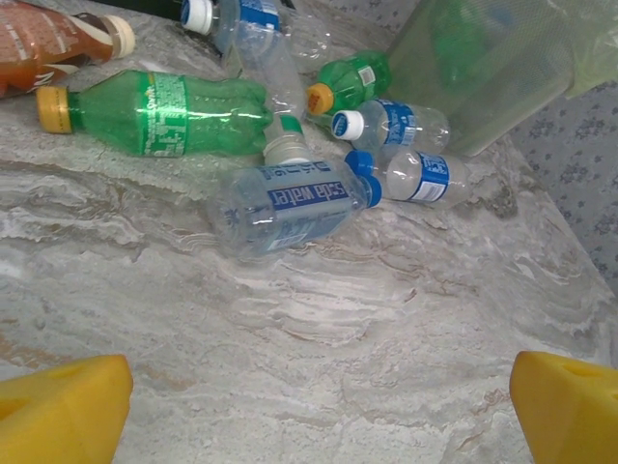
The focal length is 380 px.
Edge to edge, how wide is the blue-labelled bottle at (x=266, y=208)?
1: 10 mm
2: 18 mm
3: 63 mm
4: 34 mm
3
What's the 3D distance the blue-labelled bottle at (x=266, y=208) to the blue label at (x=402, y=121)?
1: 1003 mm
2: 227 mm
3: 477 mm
2
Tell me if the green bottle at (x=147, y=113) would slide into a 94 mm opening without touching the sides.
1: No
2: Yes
2
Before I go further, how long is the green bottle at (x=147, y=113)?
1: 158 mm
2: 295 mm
1
